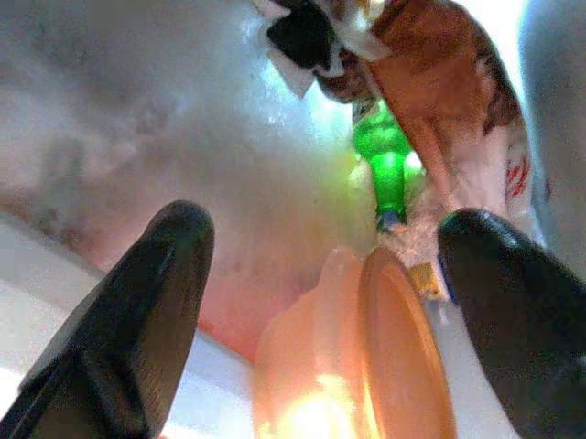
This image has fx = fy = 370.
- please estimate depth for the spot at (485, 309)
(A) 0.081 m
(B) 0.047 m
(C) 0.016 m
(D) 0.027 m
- A
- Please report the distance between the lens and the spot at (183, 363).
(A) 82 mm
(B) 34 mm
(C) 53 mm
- A
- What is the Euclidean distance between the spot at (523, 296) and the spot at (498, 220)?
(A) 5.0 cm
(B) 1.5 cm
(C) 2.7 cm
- C
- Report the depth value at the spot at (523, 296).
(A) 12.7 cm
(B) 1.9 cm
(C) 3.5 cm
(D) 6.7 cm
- D
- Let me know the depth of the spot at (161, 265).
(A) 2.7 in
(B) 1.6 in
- A
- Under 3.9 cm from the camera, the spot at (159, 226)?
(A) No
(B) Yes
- A
